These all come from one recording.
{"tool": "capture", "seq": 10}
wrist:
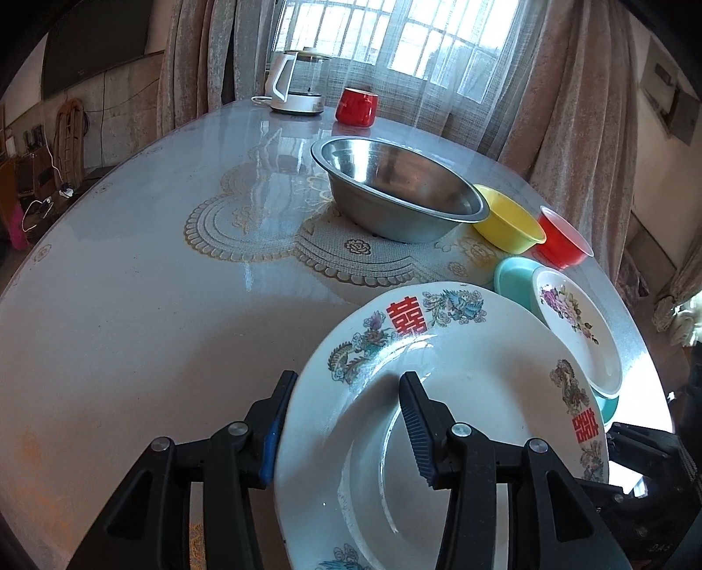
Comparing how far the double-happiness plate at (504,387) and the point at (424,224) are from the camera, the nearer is the double-happiness plate at (504,387).
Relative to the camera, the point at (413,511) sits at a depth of 9.4cm.
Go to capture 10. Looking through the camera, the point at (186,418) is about 10.4cm away.
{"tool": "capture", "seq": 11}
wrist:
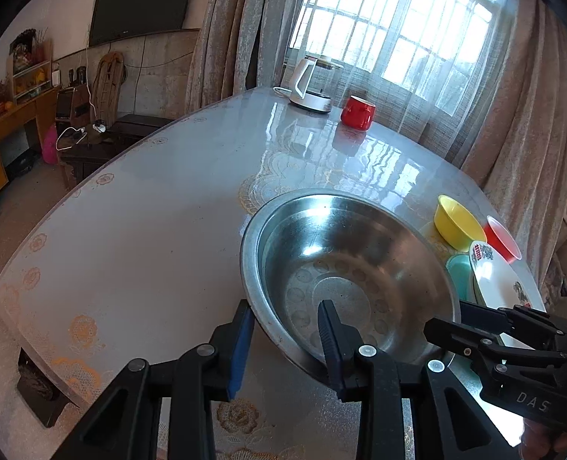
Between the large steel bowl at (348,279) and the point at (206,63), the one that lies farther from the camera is the point at (206,63).
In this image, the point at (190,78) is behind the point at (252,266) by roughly 88.0cm.
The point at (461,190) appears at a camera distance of 55.7cm.
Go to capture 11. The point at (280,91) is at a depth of 69.5cm.
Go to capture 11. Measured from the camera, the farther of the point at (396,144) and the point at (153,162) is the point at (396,144).
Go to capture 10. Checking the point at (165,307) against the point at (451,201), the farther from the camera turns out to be the point at (451,201).
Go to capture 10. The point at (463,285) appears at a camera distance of 15.1cm.
